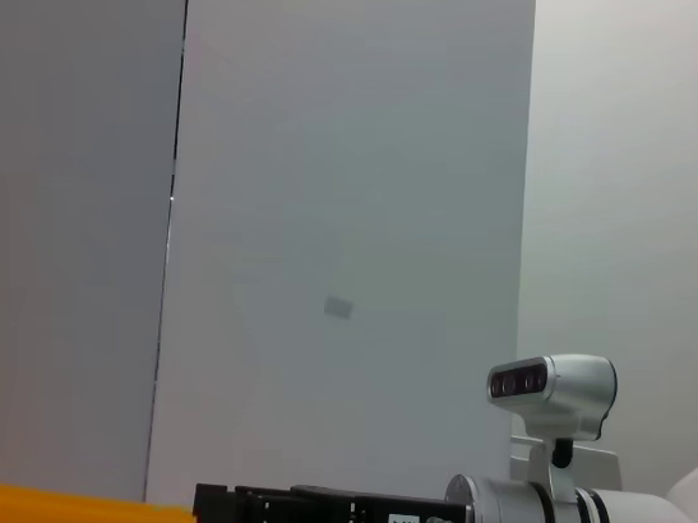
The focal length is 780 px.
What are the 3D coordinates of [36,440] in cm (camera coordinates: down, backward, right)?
(15.4, -67.3, -26.8)

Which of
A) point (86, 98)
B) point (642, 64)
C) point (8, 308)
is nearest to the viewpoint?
point (8, 308)

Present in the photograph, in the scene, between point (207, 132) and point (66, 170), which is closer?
point (66, 170)

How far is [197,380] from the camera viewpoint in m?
0.881

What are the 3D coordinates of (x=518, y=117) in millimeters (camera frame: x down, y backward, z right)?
(-164, -891, 194)

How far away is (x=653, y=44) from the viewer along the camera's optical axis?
207.4 cm

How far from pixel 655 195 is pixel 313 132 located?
1524 millimetres

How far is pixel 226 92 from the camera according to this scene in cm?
90.4

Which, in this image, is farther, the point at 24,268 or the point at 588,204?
the point at 588,204

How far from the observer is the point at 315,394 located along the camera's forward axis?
2.873 ft

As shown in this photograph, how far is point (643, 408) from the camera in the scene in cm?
226.4

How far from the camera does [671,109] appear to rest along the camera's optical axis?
2.109 metres

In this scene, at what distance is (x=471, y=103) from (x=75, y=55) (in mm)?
428

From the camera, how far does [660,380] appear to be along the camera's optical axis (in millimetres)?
2238

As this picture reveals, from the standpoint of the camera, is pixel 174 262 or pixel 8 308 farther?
pixel 174 262

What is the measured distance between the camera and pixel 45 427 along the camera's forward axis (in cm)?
68.5

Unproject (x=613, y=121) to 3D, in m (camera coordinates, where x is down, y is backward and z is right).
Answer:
(-0.380, -2.125, 0.717)

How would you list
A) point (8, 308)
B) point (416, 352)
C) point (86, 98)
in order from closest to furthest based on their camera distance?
point (8, 308) < point (86, 98) < point (416, 352)

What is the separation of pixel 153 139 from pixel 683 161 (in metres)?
1.708

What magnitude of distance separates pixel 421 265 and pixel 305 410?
0.687ft

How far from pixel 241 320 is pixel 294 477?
0.609ft

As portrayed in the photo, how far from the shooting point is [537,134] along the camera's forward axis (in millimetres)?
2135

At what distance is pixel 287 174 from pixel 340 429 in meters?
0.297
